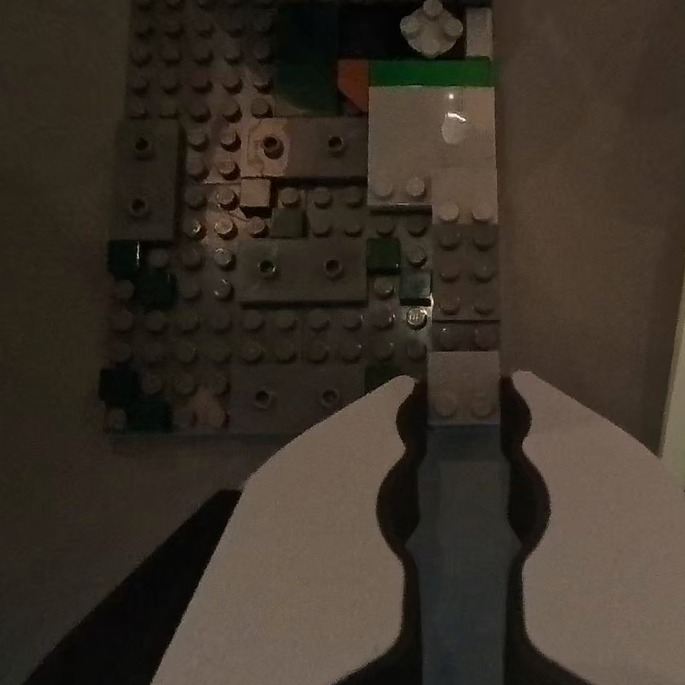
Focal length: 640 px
depth diff the build located at (278, 239) - the spot at (375, 440) - 6 cm
depth diff the spot at (254, 121) - the spot at (480, 556) - 3 cm
the spot at (591, 119) camera distance - 17 cm
